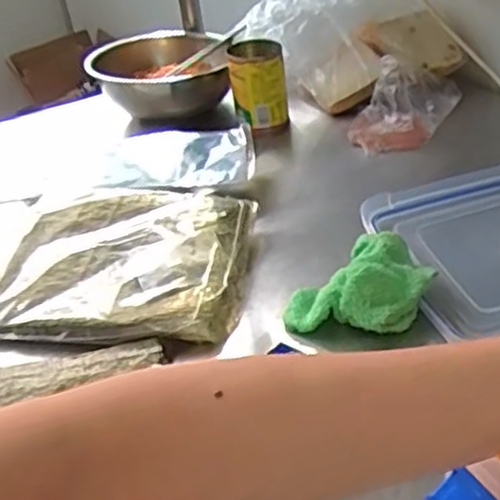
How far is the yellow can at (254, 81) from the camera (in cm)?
94.8
